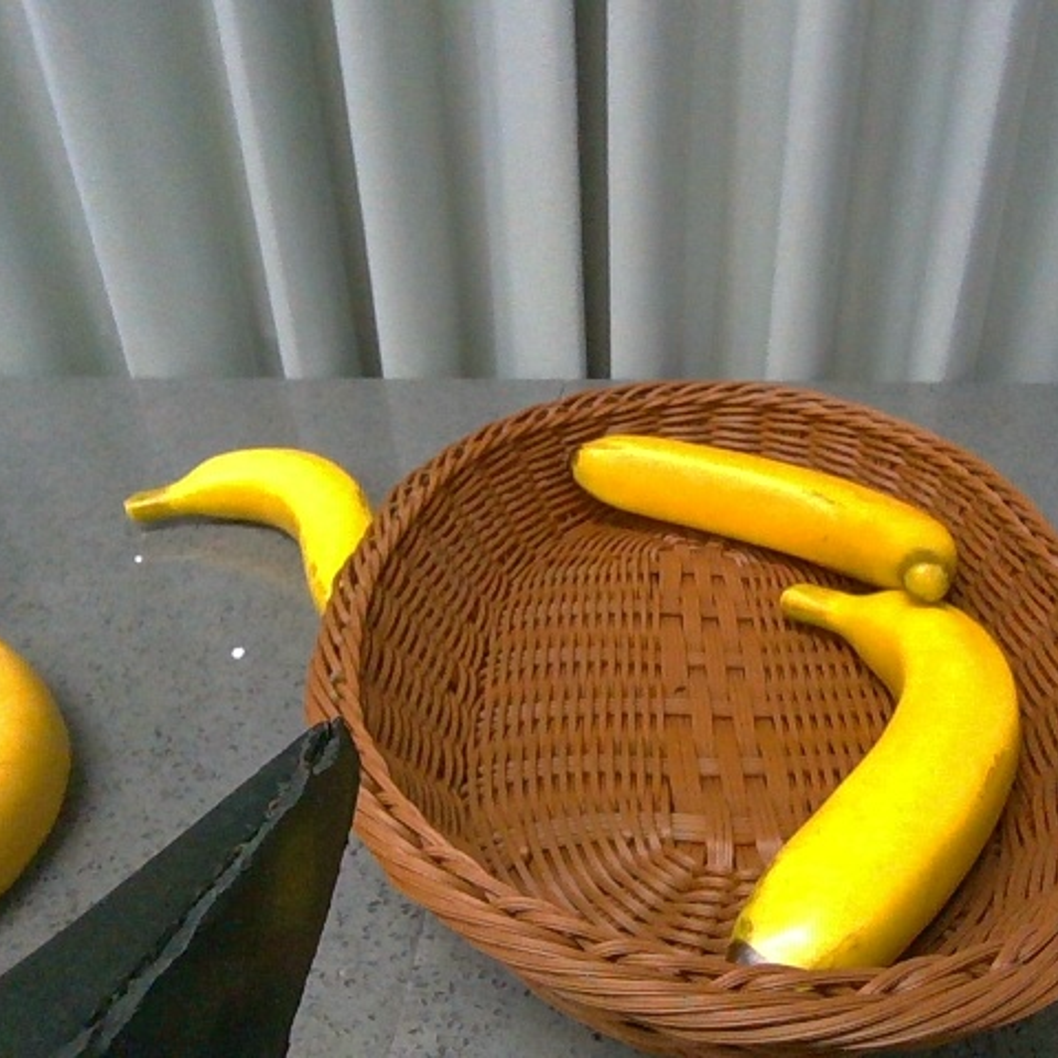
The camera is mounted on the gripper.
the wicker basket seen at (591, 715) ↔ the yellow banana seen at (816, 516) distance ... 5.1 inches.
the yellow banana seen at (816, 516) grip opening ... 1.5 inches.
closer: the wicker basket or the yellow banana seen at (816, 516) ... The wicker basket.
